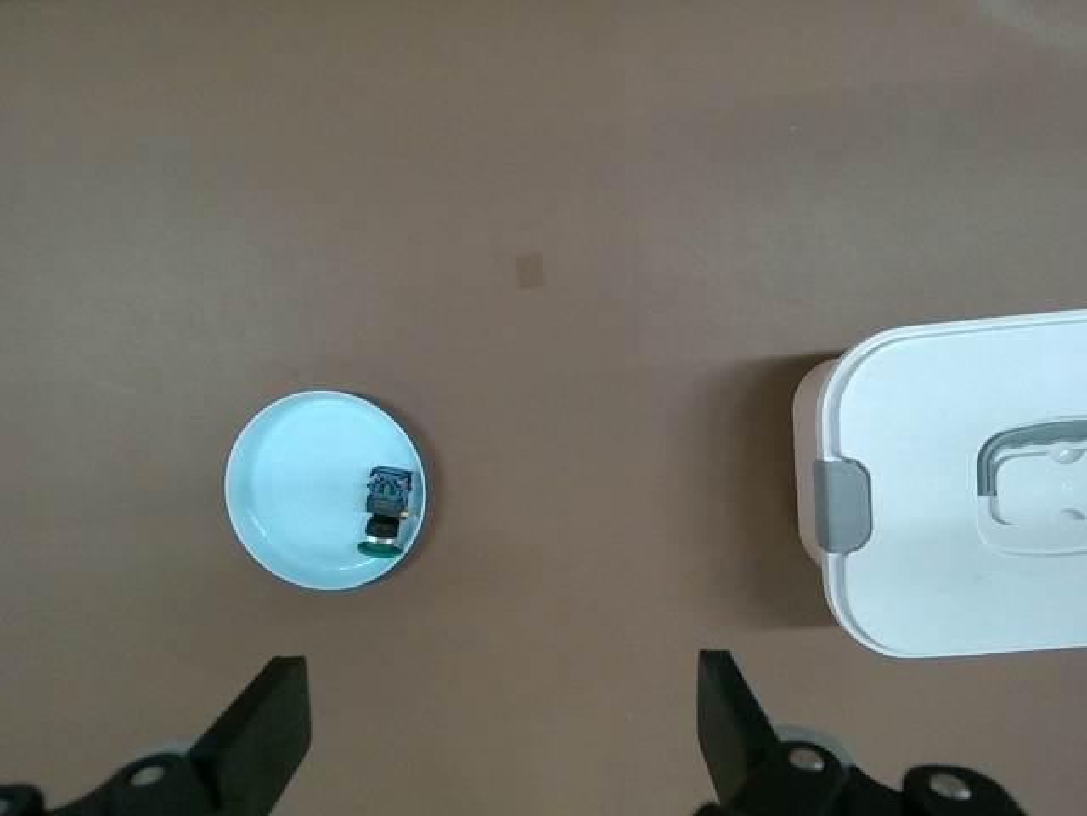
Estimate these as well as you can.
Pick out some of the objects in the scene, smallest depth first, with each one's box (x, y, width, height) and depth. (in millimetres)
white plastic storage box: [793, 311, 294, 345]; 454 mm
small toy figure: [358, 466, 55, 92]; 591 mm
light blue plate: [224, 391, 202, 199]; 615 mm

